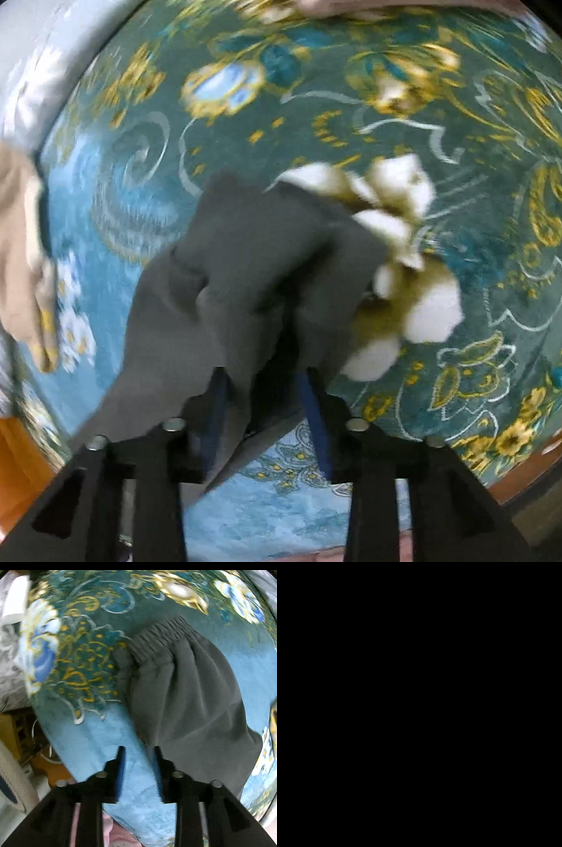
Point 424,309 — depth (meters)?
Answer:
Around 0.152 metres.
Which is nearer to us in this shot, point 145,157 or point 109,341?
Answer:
Going with point 145,157.
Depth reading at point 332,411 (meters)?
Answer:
Roughly 0.080 metres.
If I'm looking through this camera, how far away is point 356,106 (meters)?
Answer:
Looks like 0.145 metres.
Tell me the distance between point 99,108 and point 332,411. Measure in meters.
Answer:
I get 0.388 metres.
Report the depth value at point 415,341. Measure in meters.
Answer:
It's roughly 0.158 metres from the lens.
